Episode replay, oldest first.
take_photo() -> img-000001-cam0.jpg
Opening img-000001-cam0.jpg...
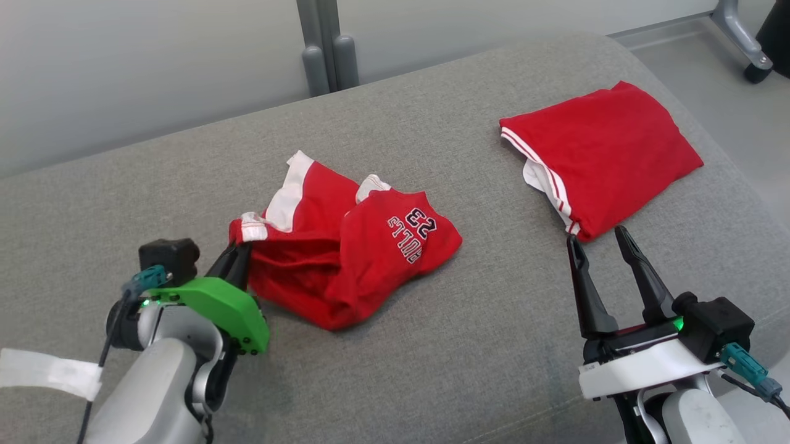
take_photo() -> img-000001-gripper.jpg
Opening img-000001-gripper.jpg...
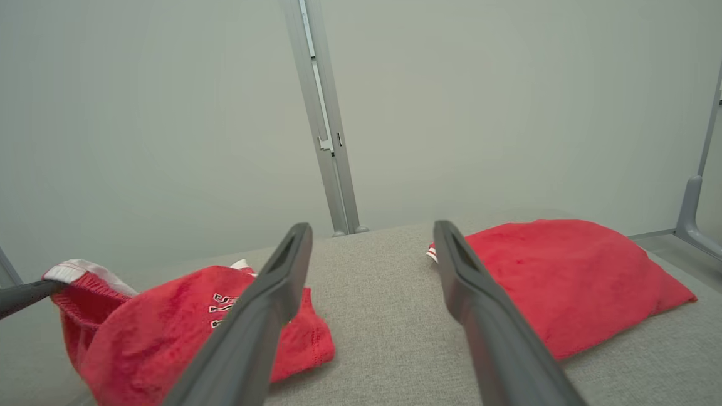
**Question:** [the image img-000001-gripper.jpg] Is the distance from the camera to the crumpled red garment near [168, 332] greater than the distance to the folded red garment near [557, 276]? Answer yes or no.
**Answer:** no

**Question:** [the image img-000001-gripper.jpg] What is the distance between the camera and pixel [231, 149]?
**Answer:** 77.9 cm

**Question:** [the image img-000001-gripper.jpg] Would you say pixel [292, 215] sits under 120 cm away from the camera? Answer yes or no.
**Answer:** yes

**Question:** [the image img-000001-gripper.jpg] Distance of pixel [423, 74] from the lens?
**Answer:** 73.3 cm

